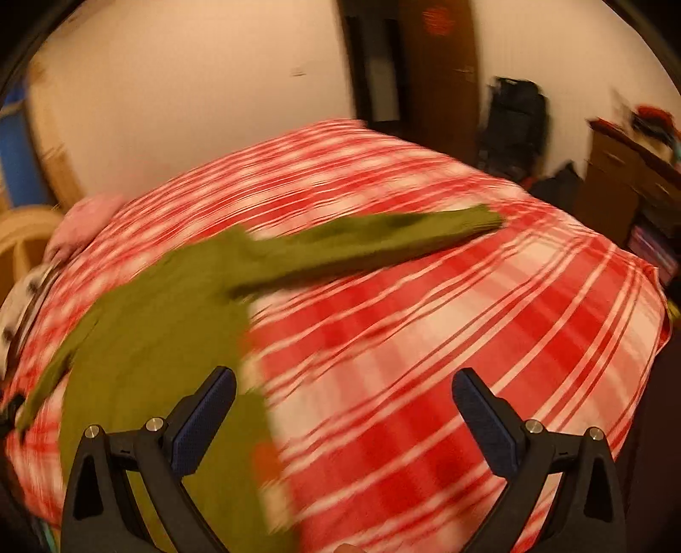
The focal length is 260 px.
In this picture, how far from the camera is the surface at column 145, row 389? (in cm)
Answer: 24.8 cm
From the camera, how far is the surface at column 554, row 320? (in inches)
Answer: 7.7 in
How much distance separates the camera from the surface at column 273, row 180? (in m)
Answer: 0.641 m
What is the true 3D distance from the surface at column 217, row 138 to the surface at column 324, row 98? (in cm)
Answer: 97.6 cm
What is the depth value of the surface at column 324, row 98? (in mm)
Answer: 1821 mm
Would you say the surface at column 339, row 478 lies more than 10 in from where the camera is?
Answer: No
